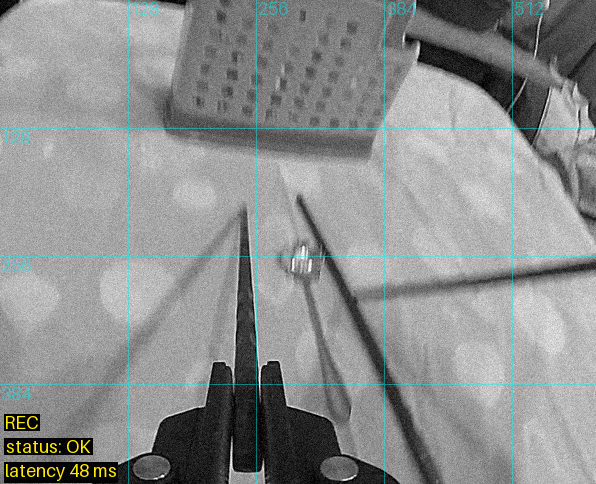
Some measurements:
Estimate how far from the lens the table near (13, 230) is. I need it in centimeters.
25.1
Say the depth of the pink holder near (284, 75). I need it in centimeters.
33.6
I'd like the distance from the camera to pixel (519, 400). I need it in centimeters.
28.7
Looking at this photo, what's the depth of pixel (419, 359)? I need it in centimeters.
28.5
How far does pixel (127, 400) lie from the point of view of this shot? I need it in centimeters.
21.0
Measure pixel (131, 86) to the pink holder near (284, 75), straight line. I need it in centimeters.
14.5
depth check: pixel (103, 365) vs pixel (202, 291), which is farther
pixel (202, 291)
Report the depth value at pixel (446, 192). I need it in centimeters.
42.3
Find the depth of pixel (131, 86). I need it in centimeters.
38.5
